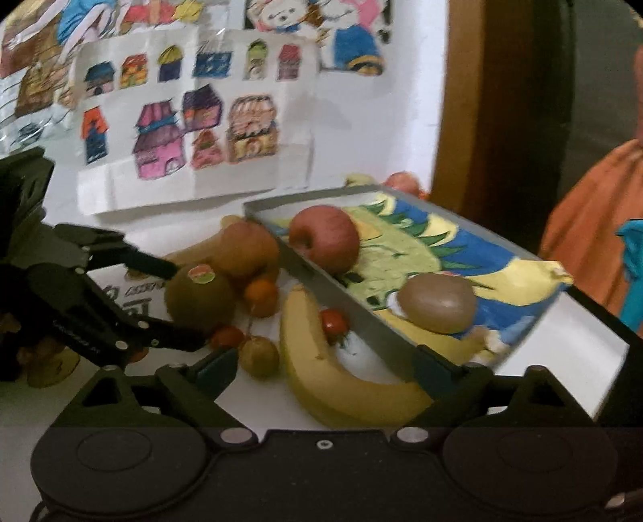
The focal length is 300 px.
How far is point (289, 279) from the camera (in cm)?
30.3
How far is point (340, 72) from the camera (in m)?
0.412
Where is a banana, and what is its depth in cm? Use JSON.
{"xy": [333, 396], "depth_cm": 15.7}
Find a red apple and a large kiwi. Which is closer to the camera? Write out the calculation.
Red apple: at (324, 234), depth ~ 26.7 cm
Large kiwi: at (199, 296), depth ~ 20.8 cm
Depths: 20.8 < 26.7
Closer to the camera: large kiwi
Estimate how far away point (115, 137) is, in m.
0.310
